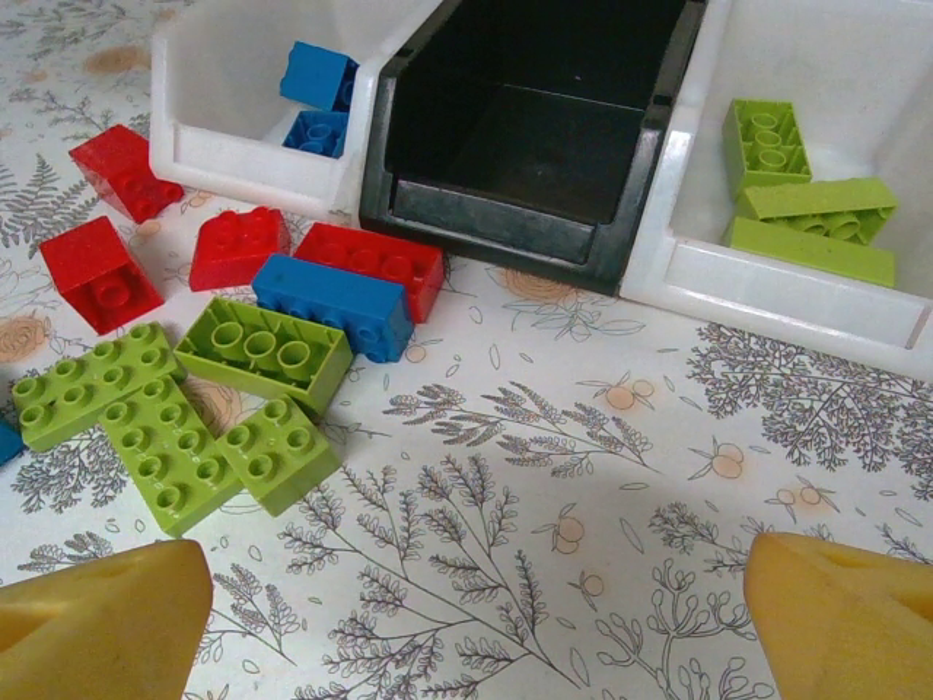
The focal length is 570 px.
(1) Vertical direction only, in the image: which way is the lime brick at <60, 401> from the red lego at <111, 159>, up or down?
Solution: Down
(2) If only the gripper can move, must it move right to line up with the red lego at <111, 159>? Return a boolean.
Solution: False
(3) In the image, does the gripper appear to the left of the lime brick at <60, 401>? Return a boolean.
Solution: False
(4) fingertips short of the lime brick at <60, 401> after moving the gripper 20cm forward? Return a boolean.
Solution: False
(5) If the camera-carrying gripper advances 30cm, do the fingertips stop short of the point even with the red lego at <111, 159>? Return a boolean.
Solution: False
